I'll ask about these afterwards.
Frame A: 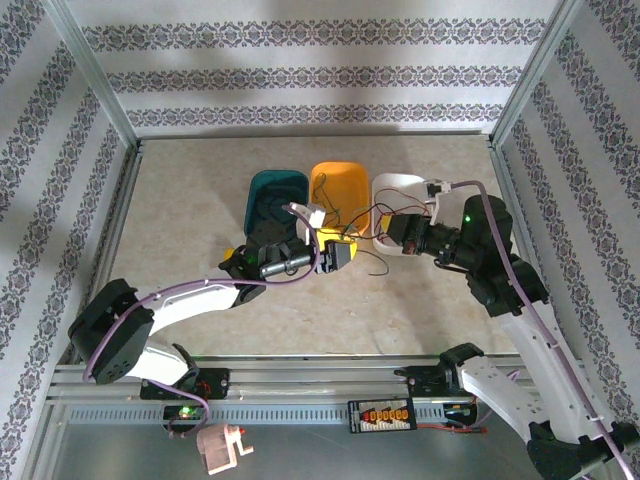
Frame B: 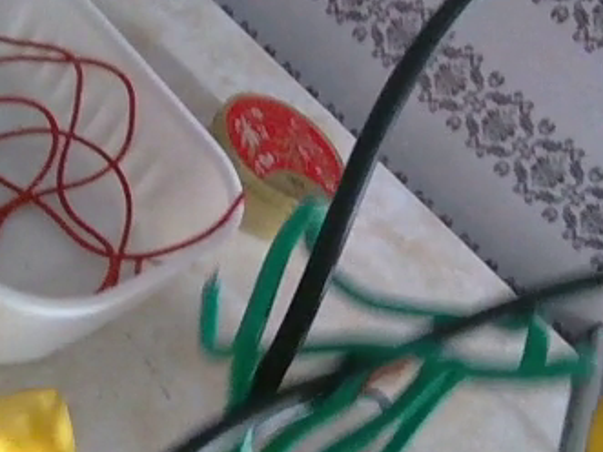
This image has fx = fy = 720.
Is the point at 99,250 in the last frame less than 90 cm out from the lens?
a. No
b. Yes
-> b.
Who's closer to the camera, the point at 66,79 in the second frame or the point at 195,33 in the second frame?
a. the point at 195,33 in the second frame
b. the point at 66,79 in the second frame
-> b.
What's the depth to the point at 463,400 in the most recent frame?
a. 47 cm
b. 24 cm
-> a.
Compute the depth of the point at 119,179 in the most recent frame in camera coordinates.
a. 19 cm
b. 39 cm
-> b.
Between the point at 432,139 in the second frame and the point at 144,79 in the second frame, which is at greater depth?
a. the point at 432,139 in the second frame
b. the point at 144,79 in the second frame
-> a.
